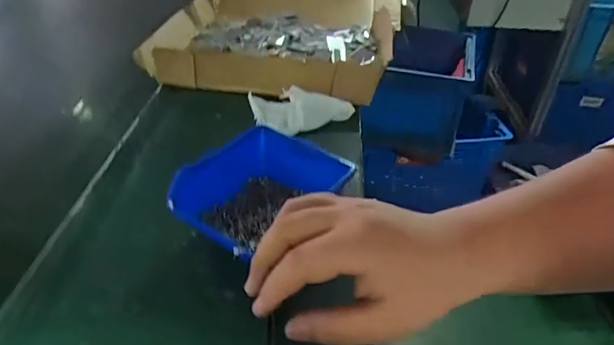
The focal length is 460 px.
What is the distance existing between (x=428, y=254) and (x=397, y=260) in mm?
22

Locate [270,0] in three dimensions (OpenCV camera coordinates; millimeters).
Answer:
(-82, -388, 1026)

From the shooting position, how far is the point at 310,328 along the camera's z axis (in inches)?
10.28

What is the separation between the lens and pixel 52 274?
0.388m

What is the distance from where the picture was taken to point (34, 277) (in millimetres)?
381

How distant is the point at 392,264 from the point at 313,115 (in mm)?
361

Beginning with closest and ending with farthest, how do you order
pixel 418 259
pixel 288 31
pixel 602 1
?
pixel 418 259
pixel 288 31
pixel 602 1

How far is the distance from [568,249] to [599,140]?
1.800 metres

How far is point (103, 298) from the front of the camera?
1.215ft

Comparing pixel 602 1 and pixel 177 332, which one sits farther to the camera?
pixel 602 1

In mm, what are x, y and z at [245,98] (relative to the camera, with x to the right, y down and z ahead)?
(-85, -102, 628)

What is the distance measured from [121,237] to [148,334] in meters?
0.133

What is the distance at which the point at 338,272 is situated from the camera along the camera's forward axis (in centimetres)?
25.5

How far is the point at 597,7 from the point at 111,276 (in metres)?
1.632

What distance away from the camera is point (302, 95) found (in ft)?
1.974

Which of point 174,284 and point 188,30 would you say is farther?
point 188,30

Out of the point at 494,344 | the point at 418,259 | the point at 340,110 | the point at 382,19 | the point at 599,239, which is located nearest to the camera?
the point at 418,259

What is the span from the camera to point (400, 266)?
25.8cm

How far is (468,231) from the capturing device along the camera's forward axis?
0.960 ft

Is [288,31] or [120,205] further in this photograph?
[288,31]

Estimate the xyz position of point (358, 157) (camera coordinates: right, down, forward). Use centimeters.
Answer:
(6.6, -1.9, 58.2)

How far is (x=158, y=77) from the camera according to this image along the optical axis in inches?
26.15

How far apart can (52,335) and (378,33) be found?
30.33 inches
